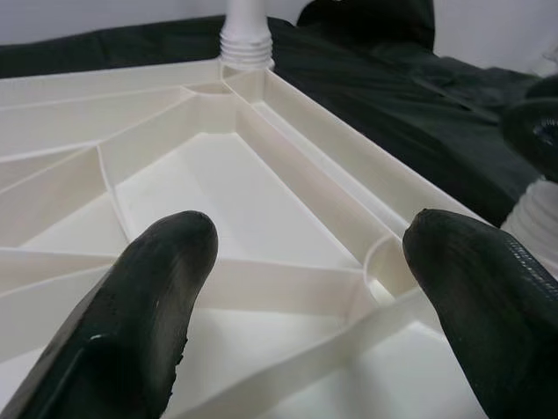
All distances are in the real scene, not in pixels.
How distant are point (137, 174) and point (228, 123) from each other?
0.09 meters

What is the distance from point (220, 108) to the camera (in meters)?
0.28

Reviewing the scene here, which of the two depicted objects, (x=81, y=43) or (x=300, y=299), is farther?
(x=81, y=43)

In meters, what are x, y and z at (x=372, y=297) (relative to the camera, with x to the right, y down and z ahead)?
(0.042, 0.040, 0.161)

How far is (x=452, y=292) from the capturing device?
7.8cm

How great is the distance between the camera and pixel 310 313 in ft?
0.56

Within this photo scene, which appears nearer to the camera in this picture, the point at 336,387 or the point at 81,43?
the point at 336,387

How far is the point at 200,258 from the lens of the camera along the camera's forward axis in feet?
0.28

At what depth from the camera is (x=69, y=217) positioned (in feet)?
0.66

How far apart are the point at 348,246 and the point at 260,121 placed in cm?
11.5

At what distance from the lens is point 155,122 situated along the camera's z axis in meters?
0.24

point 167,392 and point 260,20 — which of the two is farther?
point 260,20

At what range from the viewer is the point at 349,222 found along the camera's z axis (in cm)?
19.7

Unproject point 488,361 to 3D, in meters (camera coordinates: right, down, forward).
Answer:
(0.040, 0.029, 0.067)

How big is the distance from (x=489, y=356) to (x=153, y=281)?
6.5 centimetres

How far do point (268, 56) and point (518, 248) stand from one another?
0.936 feet

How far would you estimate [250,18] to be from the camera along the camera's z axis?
0.29m

